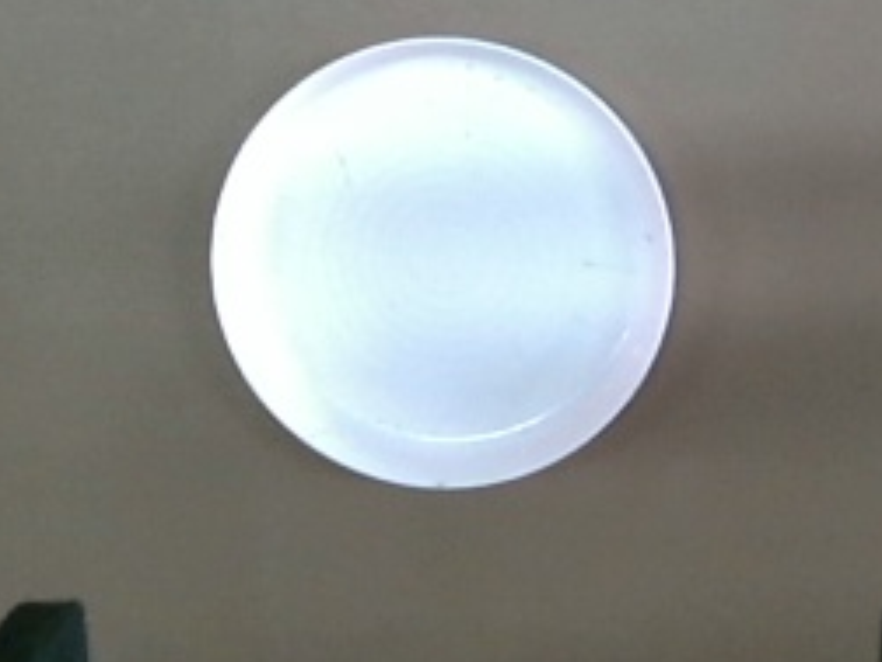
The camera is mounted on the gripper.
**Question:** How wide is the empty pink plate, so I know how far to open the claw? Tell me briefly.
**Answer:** Around 0.186 meters, I'd say.

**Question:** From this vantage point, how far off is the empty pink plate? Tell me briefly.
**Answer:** 0.556 meters from the camera.

